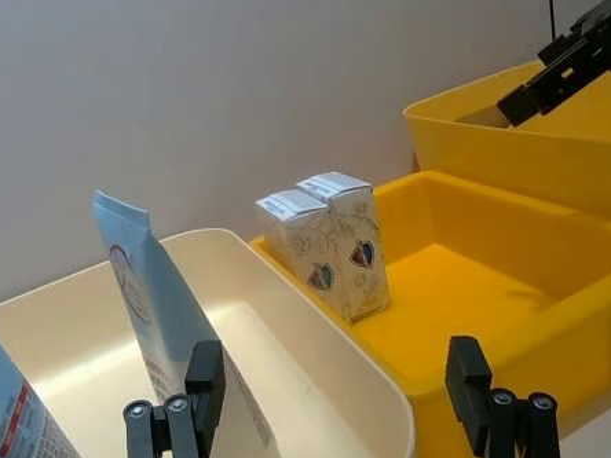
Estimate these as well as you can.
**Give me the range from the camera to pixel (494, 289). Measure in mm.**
402 millimetres

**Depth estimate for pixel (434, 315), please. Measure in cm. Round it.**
39 centimetres

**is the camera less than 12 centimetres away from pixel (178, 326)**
no

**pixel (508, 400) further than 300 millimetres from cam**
no

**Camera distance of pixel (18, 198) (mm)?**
418 millimetres

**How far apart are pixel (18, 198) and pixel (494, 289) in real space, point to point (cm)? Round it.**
37 centimetres

